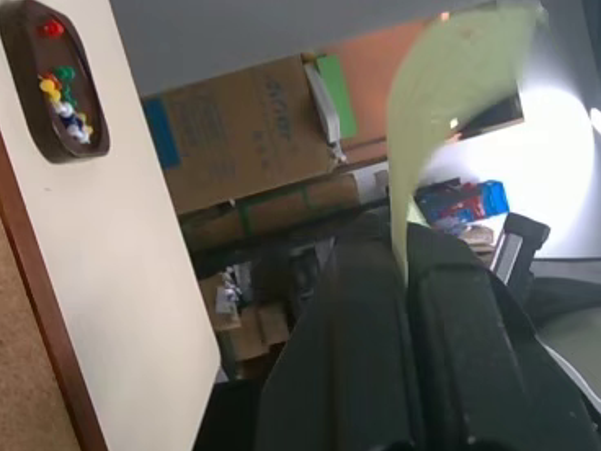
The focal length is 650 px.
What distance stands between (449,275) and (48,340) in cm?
23.5

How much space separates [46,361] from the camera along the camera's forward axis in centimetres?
26.9

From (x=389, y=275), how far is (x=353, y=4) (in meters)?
0.87

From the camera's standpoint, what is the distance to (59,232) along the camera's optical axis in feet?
1.15

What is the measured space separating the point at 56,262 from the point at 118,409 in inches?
3.50

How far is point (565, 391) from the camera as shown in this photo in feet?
0.20

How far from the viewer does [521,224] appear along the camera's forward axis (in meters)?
0.18

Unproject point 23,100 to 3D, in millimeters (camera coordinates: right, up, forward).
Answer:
(-143, 65, 339)

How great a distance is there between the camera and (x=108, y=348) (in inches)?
14.65

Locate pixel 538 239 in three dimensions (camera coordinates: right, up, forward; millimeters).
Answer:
(66, -4, 177)

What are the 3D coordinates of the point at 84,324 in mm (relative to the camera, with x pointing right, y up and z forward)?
(-113, -52, 349)

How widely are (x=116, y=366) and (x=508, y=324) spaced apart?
341mm

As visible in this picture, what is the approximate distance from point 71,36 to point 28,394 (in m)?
0.23

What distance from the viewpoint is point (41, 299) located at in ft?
0.89

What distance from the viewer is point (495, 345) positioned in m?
0.06

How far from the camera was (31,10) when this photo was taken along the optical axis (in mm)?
345

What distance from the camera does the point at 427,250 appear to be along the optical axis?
0.252 ft
